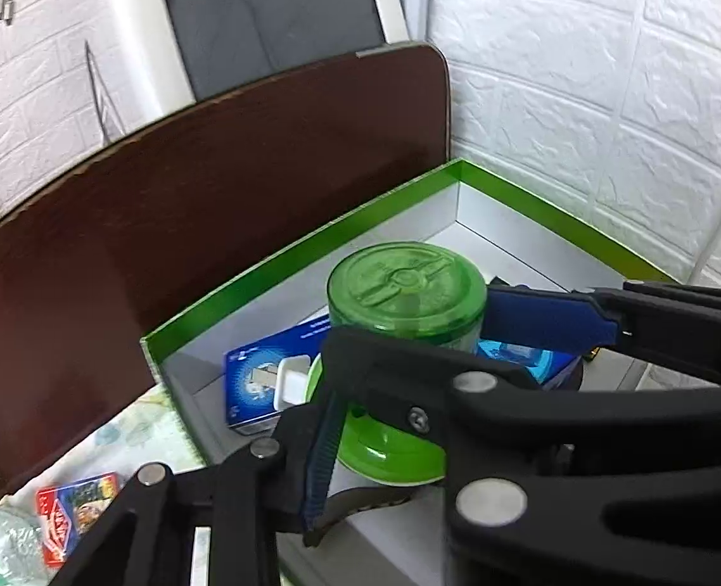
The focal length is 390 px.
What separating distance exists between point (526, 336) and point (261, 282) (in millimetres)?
173

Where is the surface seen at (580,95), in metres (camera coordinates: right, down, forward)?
(0.155, -0.143, 0.221)

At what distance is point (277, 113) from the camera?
0.663 feet

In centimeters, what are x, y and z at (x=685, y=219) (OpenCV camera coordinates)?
(23.2, -5.2, 20.3)

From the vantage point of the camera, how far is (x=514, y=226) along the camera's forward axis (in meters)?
0.30

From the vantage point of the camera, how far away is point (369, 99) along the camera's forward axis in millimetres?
237

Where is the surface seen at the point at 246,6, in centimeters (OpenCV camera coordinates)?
(-8.1, -18.2, 19.4)

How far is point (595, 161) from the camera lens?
24.2cm

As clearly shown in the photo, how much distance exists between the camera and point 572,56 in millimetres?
206

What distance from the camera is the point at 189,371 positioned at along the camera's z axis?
238 millimetres

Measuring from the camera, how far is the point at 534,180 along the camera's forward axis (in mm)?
297

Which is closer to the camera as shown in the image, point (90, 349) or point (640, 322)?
point (640, 322)

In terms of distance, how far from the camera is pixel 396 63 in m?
0.23

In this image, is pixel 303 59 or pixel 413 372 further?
pixel 303 59

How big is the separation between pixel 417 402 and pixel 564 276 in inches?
10.43

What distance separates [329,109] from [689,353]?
226 millimetres

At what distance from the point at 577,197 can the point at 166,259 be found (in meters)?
0.30

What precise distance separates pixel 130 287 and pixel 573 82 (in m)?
0.32

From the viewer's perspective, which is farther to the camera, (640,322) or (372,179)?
(372,179)

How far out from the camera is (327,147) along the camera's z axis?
0.24 metres

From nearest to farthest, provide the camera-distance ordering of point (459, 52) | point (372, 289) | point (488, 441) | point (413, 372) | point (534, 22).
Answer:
point (488, 441) → point (413, 372) → point (372, 289) → point (534, 22) → point (459, 52)

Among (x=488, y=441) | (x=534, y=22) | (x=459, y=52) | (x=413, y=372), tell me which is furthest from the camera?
(x=459, y=52)

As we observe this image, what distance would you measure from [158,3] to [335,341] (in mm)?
226
